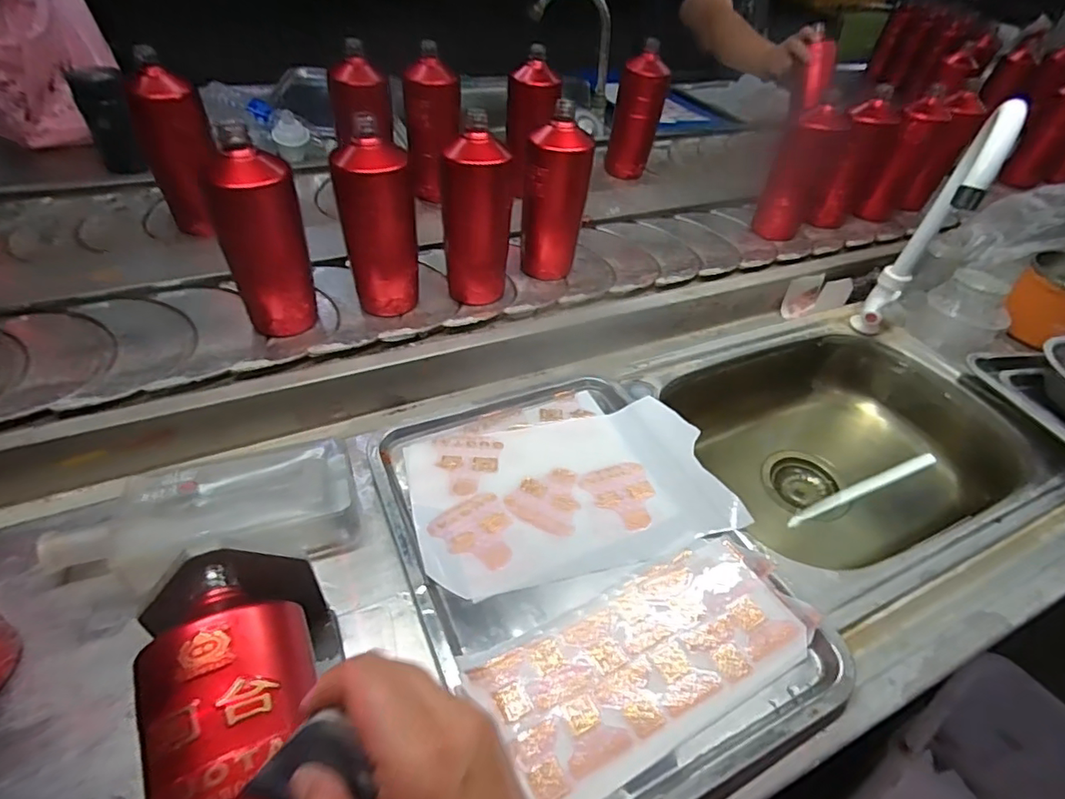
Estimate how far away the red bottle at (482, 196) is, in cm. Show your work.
Edges: (476, 109), (476, 306)
True span ≈ 23.8 cm
Apparent span = 306 - 109 = 197 px
Focal length ≈ 550 px
Distance = focal length × true span / apparent span = 550 × 23.8 / 197 = 66.4 cm
